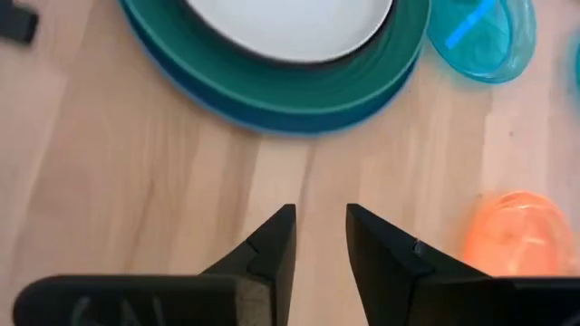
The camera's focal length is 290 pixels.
Operator: Work out how far the gripper fingertips are from the blue plate seen at column 271, row 115.
Robot: 0.123 m
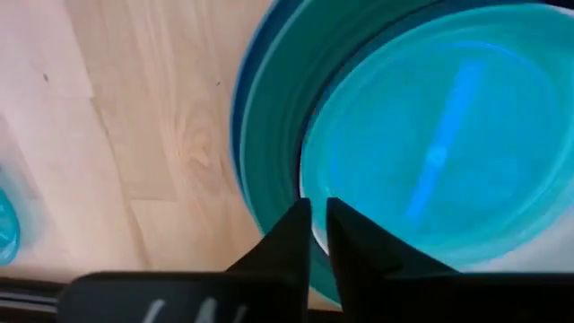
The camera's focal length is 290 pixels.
Operator: Work out how far the gripper fingertips are from the small translucent cyan plastic plate seen at column 439, row 153.
Robot: 0.104 m
